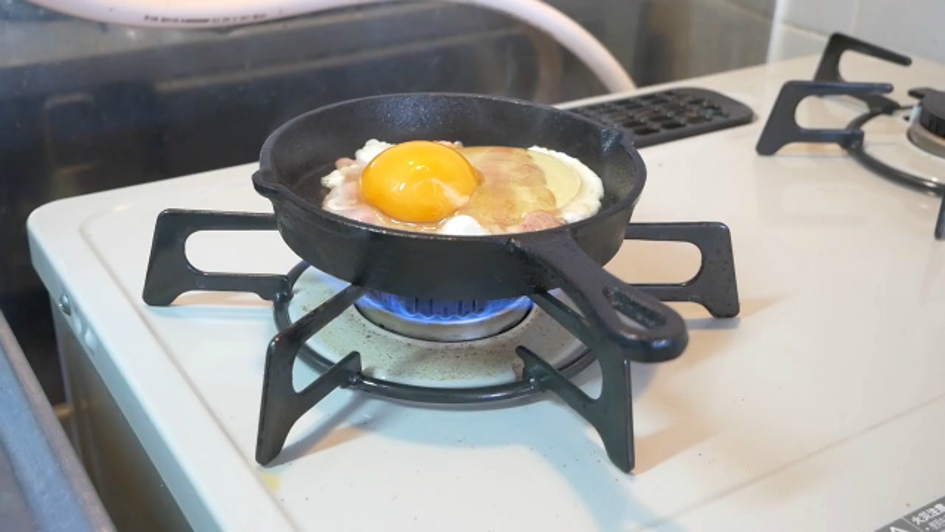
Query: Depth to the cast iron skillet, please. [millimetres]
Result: 513 mm
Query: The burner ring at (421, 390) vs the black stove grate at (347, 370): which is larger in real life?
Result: the black stove grate
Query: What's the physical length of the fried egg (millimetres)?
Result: 122 mm
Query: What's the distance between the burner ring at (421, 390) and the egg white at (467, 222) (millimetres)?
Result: 78 mm
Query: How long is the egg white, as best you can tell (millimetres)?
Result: 125 mm
